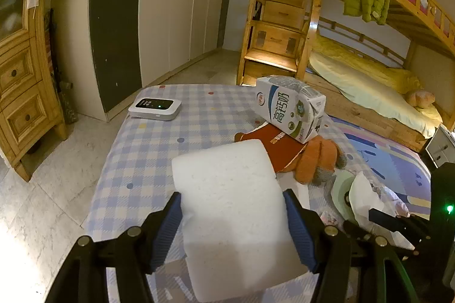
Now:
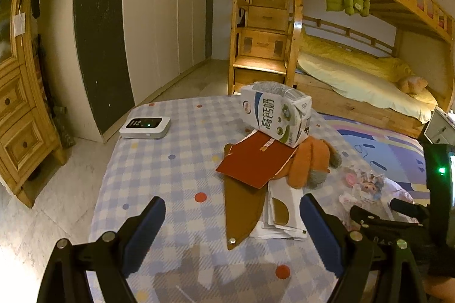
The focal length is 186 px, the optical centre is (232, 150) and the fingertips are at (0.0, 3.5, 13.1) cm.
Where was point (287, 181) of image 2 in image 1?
[294, 176]
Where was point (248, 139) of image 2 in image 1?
[259, 130]
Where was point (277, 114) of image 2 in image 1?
[290, 109]
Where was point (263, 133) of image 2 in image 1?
[274, 126]
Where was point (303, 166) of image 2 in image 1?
[311, 163]
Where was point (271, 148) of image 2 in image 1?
[281, 141]
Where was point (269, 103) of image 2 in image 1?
[284, 97]
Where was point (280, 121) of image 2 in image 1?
[293, 116]
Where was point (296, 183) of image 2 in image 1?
[303, 178]
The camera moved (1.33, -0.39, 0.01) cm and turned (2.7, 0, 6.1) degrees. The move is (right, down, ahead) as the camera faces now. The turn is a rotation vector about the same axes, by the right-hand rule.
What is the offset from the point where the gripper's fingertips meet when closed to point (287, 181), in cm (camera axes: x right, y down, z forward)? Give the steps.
In image 1: (294, 176)
Lens distortion: too large to triangulate
Depth by eye ~ 22.3 cm
Right of the camera ~ 7.0 cm
Down from the camera ~ 4.0 cm
From the fingertips = (right, down, depth) - fingertips = (7.0, 4.0, 22.3) - (0.0, 3.5, 13.1) = (7.0, 0.5, 9.2) cm
Is that point where the fingertips would close? no
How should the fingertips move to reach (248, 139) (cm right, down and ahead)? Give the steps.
In image 1: (259, 130)
Lens distortion: small
With the camera's turn undone = (259, 130) rotated by (-2.7, 0, -6.1) degrees = (257, 136)
Shift in x = 257 - 248 = 9 px, too small to triangulate
Depth by eye ~ 26.8 cm
Right of the camera = (x - centre x) * depth / focal length = (248 - 232) * 26.8 / 186 = 2.3 cm
Down from the camera = (y - centre y) * depth / focal length = (139 - 150) * 26.8 / 186 = -1.6 cm
From the fingertips = (right, down, depth) - fingertips = (2.3, -1.6, 26.8) - (0.0, 3.5, 13.1) = (2.3, -5.1, 13.7) cm
Is that point where the fingertips would close? no
